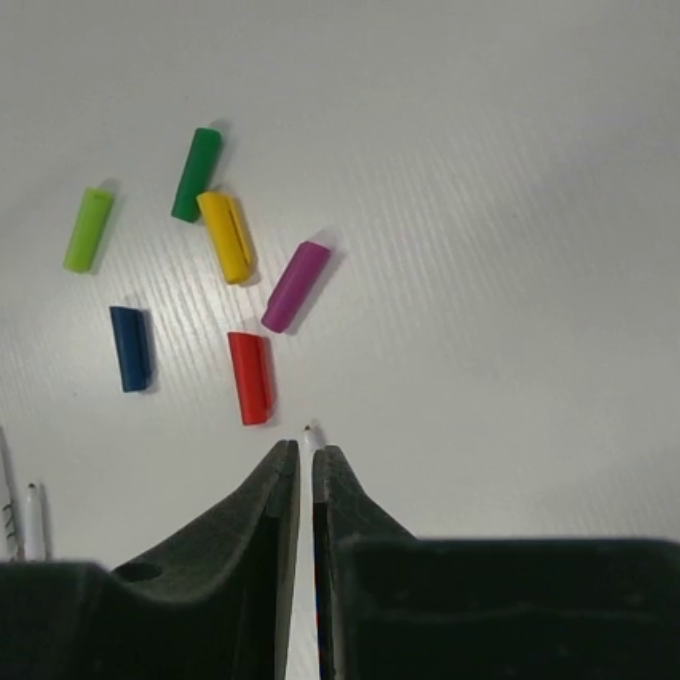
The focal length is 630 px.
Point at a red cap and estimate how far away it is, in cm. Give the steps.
Pixel: (249, 377)
Endpoints: (248, 333), (258, 425)
Span in pixels = sqrt((258 - 248)^2 + (425 - 333)^2) = 93 px
Actual span ≈ 4.0 cm
Depth = focal length * actual span / span in pixels = 630 * 4.0 / 93 = 27.1 cm
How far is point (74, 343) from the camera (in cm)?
31.5
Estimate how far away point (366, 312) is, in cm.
26.2
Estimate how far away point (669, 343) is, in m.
0.224
